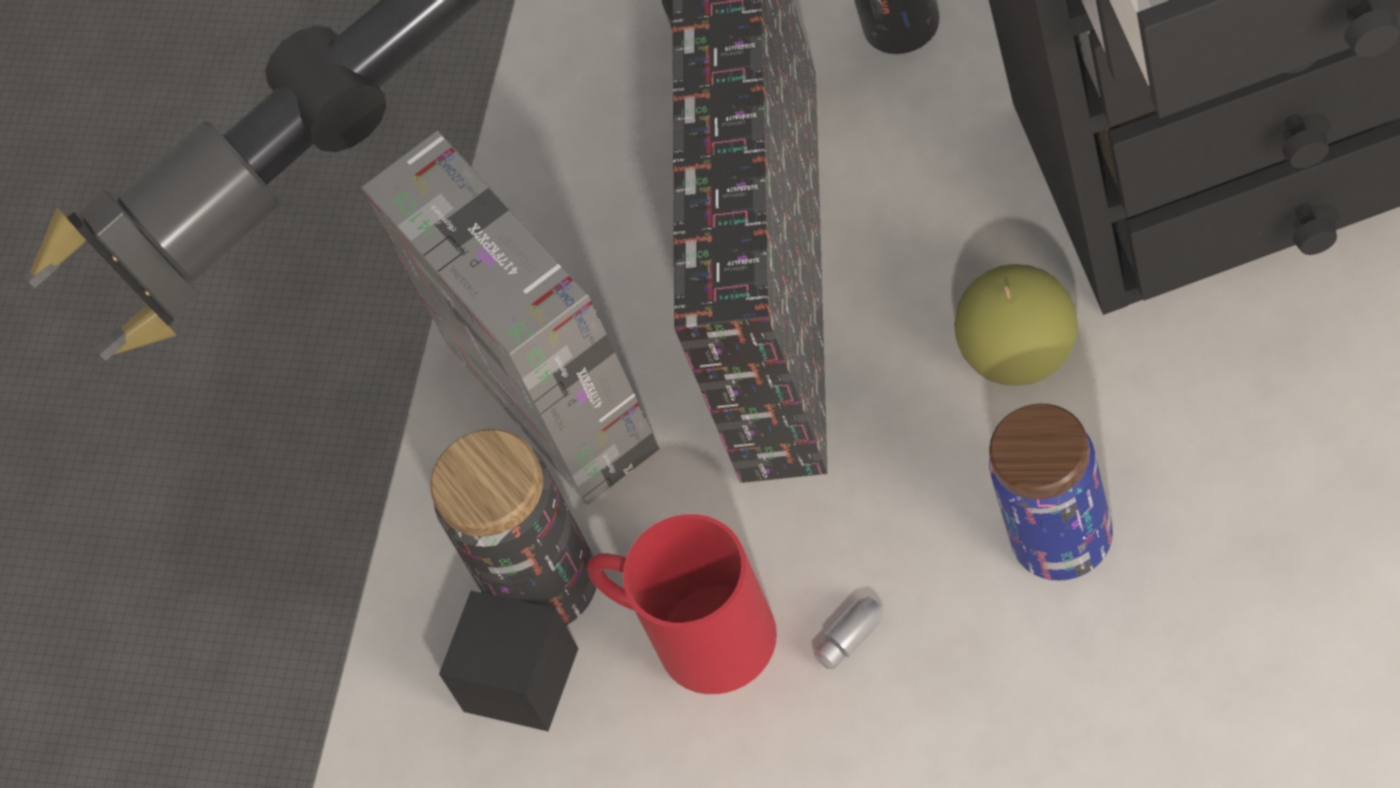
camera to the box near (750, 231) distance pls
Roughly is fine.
2.1 m

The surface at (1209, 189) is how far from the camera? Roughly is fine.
2.3 m

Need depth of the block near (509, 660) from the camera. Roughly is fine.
2.1 m

